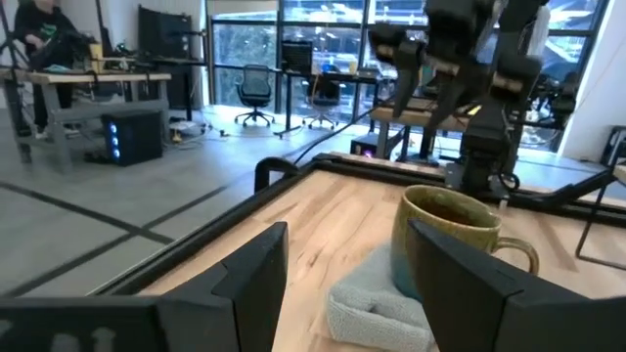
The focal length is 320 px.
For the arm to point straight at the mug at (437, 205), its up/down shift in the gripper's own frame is 0.103 m down.
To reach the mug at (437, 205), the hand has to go right.
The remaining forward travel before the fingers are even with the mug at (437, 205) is 0.248 m.
